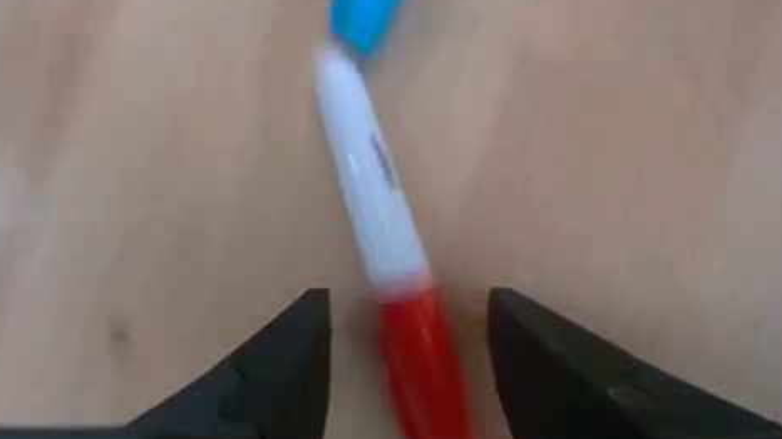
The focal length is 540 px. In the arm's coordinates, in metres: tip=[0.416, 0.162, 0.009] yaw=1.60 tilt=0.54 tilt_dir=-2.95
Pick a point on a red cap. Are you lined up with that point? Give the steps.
Red cap: pixel (429, 379)
Going straight down, the gripper lands at: (399, 320)
Offset right in the image ~ 0.005 m
Offset up in the image ~ -0.010 m
Image right, in the arm's axes = (cos(yaw), sin(yaw)) = (cos(1.60), sin(1.60)) = (-0.029, 1.000)
Image up, in the arm's axes = (-sin(yaw), cos(yaw)) = (-1.000, -0.029)
Move = offset right * image right + offset up * image up = 0.005 * (-0.029, 1.000) + (-0.010) * (-1.000, -0.029) = (0.010, 0.005) m
Goal = tip + move = (0.416, 0.162) + (0.010, 0.005) = (0.426, 0.167) m
Distance to move = sqrt(0.010**2 + 0.005**2) = 0.011 m
Lined up (within 0.02 m)? 0.011 < 0.02, so yes
